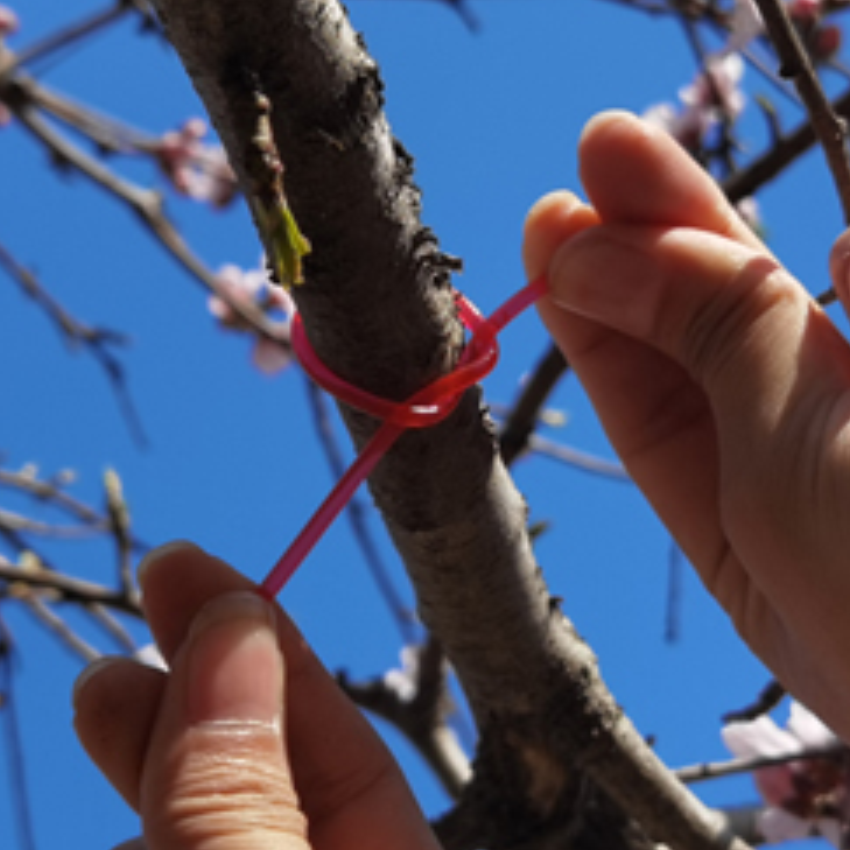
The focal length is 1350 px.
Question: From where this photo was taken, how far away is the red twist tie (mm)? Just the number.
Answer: 178

